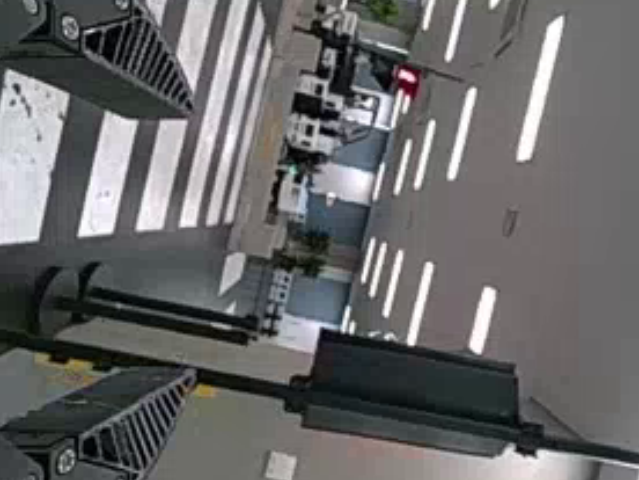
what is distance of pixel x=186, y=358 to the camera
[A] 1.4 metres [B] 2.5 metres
[B]

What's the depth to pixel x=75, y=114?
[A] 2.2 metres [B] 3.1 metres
[A]

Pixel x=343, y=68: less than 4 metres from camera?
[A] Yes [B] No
[B]

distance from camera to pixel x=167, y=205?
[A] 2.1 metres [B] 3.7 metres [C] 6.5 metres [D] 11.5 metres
[B]

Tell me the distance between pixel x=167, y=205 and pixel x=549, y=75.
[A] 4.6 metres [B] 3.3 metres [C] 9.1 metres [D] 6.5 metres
[B]

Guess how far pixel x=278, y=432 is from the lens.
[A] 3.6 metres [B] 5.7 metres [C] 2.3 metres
[C]

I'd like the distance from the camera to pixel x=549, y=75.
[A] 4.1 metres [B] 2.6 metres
[A]

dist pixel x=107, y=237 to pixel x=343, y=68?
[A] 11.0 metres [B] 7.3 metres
[B]

